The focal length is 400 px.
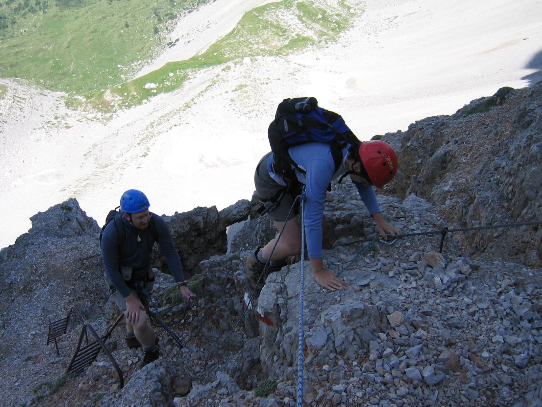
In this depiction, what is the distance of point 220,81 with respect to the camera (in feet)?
142

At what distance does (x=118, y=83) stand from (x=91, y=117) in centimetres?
2522

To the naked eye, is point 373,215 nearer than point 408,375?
No

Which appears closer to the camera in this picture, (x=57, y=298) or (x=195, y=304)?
(x=195, y=304)

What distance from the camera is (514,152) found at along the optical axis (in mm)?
8358

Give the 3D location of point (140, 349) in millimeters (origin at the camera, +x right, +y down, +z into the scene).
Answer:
(-2571, 2876, 7699)

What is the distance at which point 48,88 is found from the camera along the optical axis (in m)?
64.8

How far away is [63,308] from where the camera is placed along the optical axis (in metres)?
12.1

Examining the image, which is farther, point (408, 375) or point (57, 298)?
point (57, 298)

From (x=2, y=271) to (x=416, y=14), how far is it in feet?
217

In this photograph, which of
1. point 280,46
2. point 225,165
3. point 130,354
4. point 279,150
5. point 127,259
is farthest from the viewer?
point 280,46

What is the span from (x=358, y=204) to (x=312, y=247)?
8.16ft

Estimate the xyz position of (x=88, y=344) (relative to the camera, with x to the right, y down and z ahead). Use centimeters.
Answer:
(-390, 302, 828)

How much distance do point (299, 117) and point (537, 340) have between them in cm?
338

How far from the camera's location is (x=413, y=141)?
13708 millimetres

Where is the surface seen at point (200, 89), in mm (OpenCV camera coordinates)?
(-7553, -12068, 42707)

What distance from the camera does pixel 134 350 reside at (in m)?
7.75

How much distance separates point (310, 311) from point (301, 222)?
57.7 inches

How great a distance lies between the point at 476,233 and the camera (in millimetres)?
8117

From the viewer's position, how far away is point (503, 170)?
28.0 feet

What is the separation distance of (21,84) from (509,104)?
6355 cm

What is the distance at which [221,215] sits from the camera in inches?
645

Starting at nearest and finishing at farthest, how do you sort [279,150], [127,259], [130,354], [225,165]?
1. [279,150]
2. [127,259]
3. [130,354]
4. [225,165]
